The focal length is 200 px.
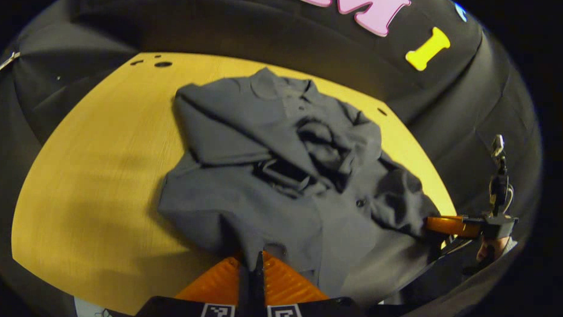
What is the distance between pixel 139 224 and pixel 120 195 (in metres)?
0.05

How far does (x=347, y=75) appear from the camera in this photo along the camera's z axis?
26.95 inches

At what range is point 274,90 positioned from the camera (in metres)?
0.47

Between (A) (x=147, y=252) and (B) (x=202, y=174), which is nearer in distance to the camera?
(A) (x=147, y=252)

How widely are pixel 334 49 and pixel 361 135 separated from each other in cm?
44.5

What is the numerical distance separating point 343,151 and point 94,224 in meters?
0.35

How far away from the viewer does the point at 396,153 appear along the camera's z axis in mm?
535

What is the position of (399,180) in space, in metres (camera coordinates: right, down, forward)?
(0.227, 0.043, 0.317)

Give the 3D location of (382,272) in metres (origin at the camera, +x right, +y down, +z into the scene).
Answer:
(0.158, 0.182, 0.208)

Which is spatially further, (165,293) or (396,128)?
(396,128)

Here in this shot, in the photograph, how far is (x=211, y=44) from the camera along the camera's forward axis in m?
0.50

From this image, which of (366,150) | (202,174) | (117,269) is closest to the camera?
(117,269)

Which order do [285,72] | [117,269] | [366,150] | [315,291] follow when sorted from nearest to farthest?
[315,291]
[117,269]
[366,150]
[285,72]

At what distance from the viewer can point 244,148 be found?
0.821 ft

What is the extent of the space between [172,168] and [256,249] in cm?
17.0

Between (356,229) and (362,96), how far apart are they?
0.71m

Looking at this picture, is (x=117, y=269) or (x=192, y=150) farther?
(x=192, y=150)

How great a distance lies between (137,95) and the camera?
31.0 cm

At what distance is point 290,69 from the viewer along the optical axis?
0.66m

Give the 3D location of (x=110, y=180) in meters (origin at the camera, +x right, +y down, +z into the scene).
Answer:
(-0.220, 0.030, 0.176)

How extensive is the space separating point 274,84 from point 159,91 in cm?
29.4

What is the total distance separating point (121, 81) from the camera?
0.33 meters

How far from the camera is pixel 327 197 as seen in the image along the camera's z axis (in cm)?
27.2
